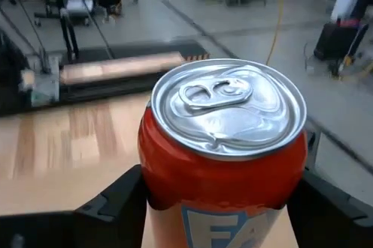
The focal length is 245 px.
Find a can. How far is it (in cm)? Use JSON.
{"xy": [224, 162], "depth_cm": 7.9}
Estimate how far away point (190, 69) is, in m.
0.11
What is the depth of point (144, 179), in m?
0.10
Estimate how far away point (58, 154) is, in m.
0.42
